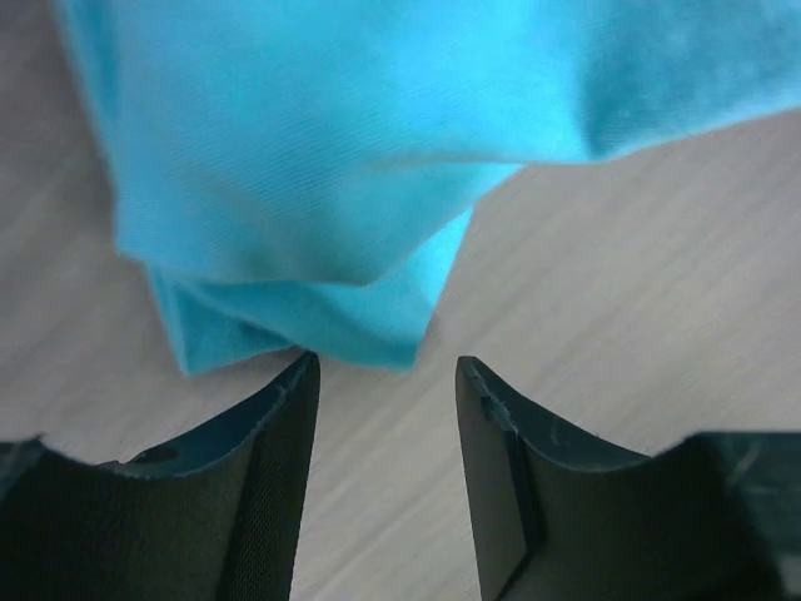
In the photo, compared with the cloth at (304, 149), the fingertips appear lower.
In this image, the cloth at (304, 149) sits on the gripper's left.
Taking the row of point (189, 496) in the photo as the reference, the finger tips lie above it.
